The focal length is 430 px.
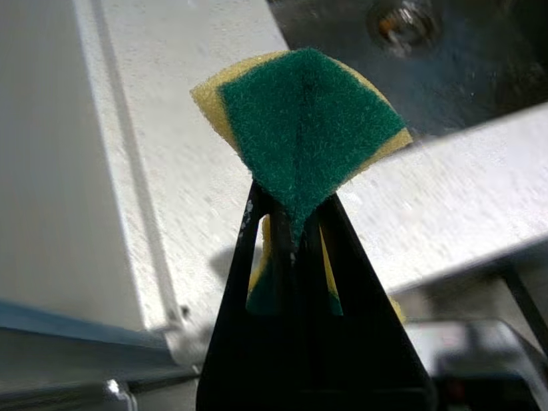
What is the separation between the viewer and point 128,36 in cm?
38.1

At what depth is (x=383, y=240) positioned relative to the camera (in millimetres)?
311

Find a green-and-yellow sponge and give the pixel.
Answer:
(301, 120)

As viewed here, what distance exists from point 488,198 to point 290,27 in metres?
0.480

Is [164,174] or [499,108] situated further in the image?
[499,108]

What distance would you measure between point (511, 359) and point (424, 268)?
76.2 centimetres

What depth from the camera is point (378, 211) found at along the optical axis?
0.319 m

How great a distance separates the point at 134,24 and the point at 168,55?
0.050 meters

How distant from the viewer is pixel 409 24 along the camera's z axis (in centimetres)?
67.1

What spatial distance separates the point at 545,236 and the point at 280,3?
0.538 meters

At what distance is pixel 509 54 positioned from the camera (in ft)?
2.088

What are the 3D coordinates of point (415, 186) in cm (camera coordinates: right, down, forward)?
(10.5, -1.4, 32.5)

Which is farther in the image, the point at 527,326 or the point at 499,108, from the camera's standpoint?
the point at 527,326

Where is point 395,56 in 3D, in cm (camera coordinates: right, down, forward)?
(18.4, -22.6, 65.7)

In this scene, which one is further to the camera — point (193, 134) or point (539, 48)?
point (539, 48)

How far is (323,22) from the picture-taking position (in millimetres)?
688

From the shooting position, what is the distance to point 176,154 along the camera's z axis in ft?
1.110

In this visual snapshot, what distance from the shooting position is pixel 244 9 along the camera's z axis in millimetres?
394
